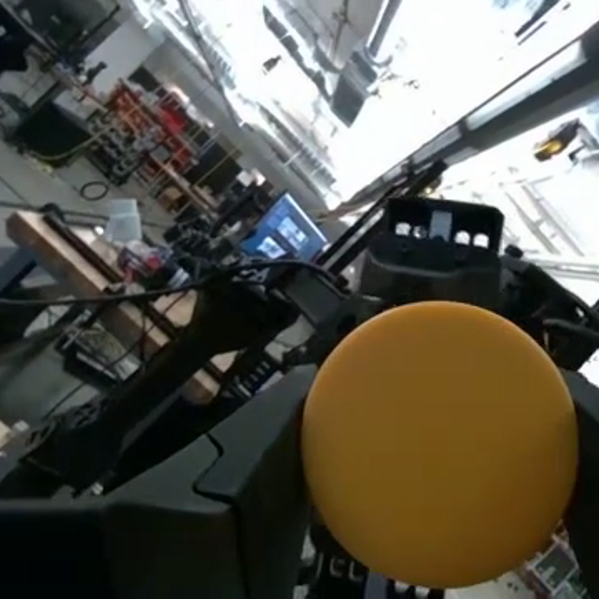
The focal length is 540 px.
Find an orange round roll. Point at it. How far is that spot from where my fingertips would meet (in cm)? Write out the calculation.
Where the fingertips would meet: at (422, 398), depth ≈ 11.0 cm
Orange round roll: at (441, 416), depth ≈ 8.4 cm
Forward = object depth − fingertip depth = 8.4 − 11.0 = -2.6 cm
Right of the fingertips ≈ 0.1 cm
Down from the fingertips ≈ -0.2 cm
Distance = √(forward² + right² + down²) = √((-2.6)² + 0.1² + (-0.2)²) = 2.6 cm
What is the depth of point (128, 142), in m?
4.834
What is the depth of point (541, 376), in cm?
8.5
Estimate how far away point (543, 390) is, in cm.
8.4
